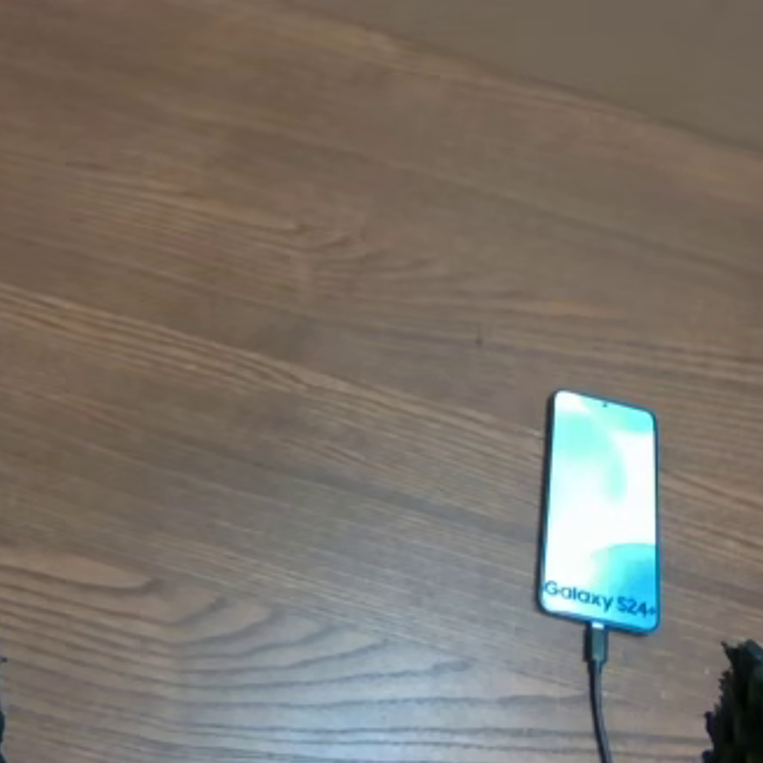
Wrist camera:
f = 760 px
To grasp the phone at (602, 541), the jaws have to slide right.
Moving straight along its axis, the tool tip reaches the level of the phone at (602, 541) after 32.4 cm.
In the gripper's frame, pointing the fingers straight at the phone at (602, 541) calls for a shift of 14.7 cm right and 20.4 cm down.
